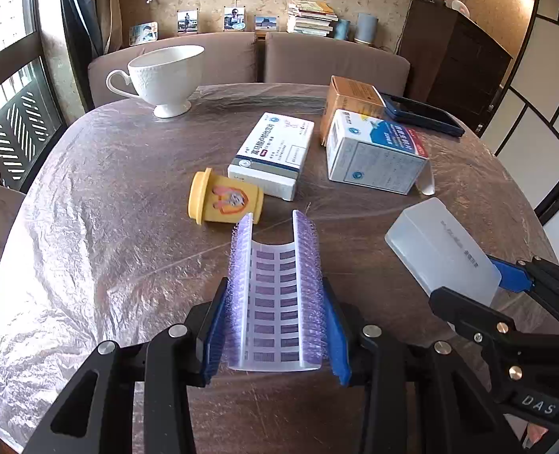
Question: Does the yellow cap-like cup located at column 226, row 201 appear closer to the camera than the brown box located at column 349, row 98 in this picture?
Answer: Yes.

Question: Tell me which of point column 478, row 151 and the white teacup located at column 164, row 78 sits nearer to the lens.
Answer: The white teacup located at column 164, row 78.

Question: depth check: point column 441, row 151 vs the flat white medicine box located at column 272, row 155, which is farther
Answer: Point column 441, row 151.

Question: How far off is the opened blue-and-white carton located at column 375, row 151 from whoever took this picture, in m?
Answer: 0.167 metres.

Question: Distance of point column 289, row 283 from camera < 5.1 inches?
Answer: Yes.

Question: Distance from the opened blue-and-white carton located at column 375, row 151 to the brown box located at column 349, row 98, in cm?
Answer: 5.5 centimetres.

